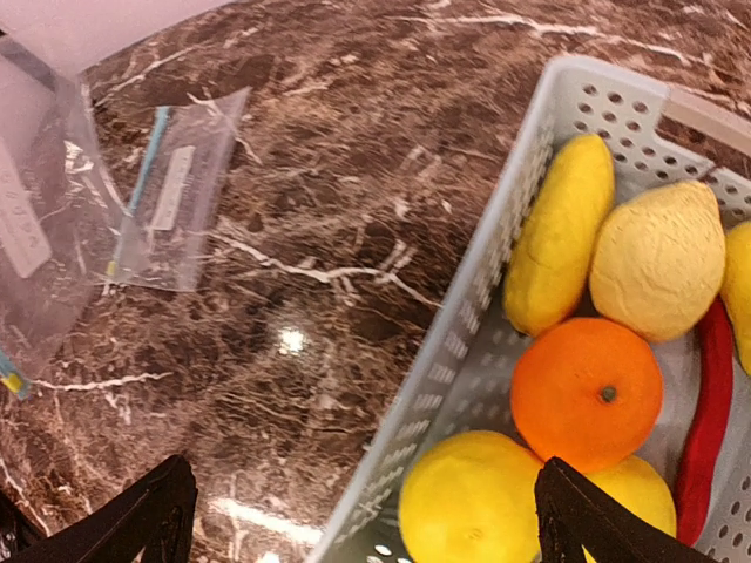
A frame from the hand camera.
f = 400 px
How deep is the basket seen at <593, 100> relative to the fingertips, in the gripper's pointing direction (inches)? Moving straight along its axis, the tool tip reaches the level of the basket seen at <593, 100> after 5.6 inches.
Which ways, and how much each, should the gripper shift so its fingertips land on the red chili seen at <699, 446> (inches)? Expressed in the hand's own frame, the displacement to the red chili seen at <699, 446> is 7.3 inches right, 2.4 inches down and 1.6 inches forward.
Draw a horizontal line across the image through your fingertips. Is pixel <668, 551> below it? Yes.
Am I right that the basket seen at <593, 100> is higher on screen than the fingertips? Yes.
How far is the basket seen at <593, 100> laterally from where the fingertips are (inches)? To line the gripper up with the basket seen at <593, 100>, it needs to move 4.9 inches right.
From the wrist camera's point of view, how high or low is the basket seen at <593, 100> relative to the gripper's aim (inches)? In the tool frame, the up-or-down offset from the tool line to the basket seen at <593, 100> is 3.9 inches up.
